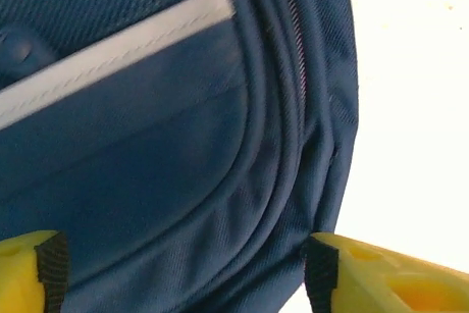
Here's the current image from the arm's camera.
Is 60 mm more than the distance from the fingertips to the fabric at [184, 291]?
yes

